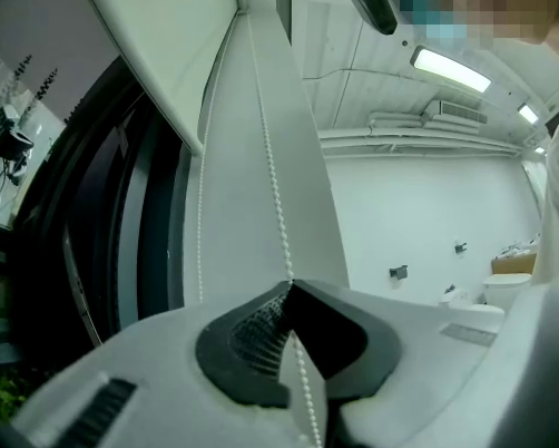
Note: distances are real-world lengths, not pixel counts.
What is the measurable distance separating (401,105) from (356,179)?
105.9 centimetres

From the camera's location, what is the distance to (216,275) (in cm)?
22.7

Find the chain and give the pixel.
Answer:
[276, 194]

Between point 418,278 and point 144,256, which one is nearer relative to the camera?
point 144,256

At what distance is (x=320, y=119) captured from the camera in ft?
5.458

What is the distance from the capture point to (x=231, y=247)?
0.765ft

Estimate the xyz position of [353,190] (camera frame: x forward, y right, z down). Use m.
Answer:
(1.786, 0.847, -0.377)

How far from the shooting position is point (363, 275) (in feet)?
5.196

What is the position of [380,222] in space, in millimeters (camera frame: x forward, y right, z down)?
(1693, 1114, 1)

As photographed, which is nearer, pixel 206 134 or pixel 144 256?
pixel 144 256

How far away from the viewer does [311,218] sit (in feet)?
0.763

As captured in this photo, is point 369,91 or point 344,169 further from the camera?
point 344,169

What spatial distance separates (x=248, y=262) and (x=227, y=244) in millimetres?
40

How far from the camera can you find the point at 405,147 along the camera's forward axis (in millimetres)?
1793

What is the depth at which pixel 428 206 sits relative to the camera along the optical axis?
1681 millimetres

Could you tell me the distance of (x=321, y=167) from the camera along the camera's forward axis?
0.248 m

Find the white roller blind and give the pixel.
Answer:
(159, 20)

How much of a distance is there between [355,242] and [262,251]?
165.8cm

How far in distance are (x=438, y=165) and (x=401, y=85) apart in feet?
4.618
